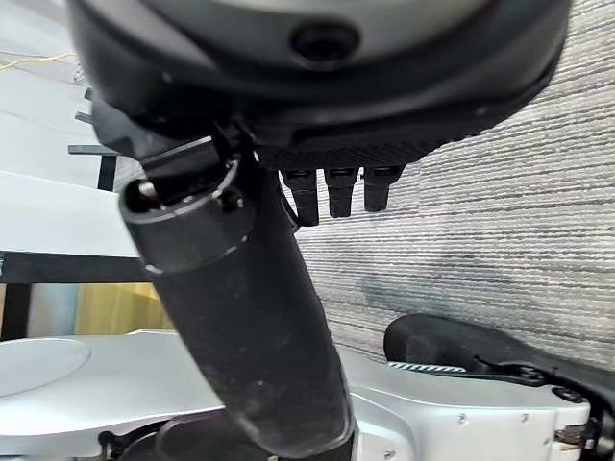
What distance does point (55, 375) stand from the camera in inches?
5.83

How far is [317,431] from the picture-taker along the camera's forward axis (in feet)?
0.281

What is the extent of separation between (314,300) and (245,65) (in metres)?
0.054

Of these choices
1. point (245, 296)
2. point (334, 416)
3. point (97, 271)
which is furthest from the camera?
point (97, 271)

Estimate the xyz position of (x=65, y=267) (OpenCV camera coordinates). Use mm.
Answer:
(-183, 22, 223)

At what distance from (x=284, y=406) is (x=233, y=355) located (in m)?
0.023

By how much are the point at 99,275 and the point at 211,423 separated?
18.0 centimetres

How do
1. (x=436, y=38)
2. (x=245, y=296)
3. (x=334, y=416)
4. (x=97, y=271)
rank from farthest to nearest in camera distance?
1. (x=97, y=271)
2. (x=334, y=416)
3. (x=245, y=296)
4. (x=436, y=38)

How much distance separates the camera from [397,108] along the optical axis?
46mm

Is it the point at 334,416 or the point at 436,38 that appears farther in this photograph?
the point at 334,416

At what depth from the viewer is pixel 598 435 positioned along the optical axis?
14.9 centimetres

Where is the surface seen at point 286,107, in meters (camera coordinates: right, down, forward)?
(-0.003, -0.021, 0.047)

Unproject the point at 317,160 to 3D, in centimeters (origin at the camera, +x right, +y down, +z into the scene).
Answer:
(0.3, -1.8, 6.7)

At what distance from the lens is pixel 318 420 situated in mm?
83

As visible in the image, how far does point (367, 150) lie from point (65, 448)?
15.6 centimetres

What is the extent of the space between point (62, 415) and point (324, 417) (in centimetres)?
11.6

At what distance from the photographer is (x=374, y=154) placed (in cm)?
6.3

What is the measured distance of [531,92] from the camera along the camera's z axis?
0.047 metres

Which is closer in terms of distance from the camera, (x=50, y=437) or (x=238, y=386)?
(x=238, y=386)

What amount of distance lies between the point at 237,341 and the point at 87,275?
0.771 ft

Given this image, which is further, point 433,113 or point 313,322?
point 313,322

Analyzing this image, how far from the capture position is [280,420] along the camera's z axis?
0.077 meters

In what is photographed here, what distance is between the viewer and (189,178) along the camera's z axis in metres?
0.059
